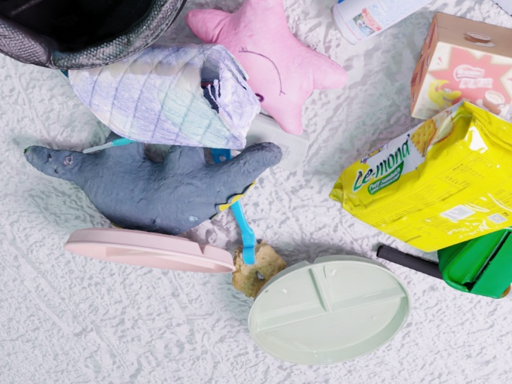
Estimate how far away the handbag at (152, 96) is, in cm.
76.2
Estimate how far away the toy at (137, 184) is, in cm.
89.3
